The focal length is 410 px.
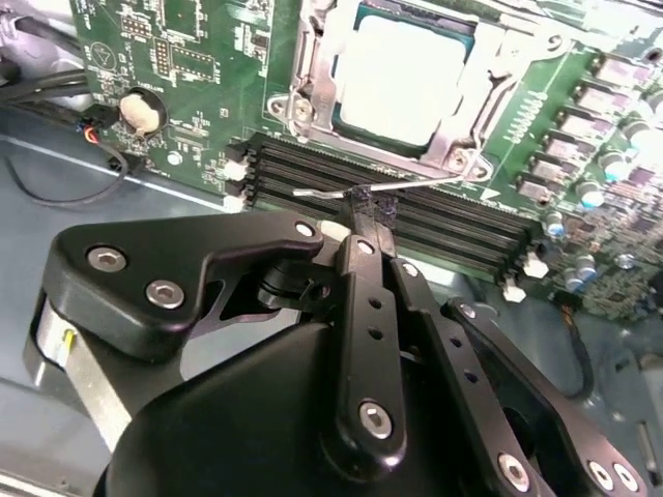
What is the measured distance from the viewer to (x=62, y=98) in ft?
0.745

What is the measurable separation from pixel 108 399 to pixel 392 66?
138mm

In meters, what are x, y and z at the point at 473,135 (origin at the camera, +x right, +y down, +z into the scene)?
(0.058, -0.045, 0.165)

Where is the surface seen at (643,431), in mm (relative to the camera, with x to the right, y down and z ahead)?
(124, 73, 161)

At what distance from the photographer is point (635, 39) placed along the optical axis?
0.134 metres

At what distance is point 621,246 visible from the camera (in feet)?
0.619

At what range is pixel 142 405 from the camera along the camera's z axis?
64 millimetres

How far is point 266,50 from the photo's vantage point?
0.167 meters

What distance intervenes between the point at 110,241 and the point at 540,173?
0.158 metres

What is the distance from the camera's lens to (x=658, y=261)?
0.189 m

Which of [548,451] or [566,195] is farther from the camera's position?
[566,195]

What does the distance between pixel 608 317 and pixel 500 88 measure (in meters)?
0.148

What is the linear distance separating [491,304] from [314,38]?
0.506ft

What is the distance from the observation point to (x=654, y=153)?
157 millimetres

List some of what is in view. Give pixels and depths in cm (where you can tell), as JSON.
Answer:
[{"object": "thin wire locking lever", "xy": [435, 182]}, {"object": "cpu cover", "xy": [471, 109], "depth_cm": 15.7}]

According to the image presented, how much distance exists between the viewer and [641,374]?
0.173m

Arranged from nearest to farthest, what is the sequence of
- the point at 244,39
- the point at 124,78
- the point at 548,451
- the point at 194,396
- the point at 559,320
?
the point at 194,396, the point at 548,451, the point at 244,39, the point at 124,78, the point at 559,320

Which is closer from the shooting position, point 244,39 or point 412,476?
point 412,476
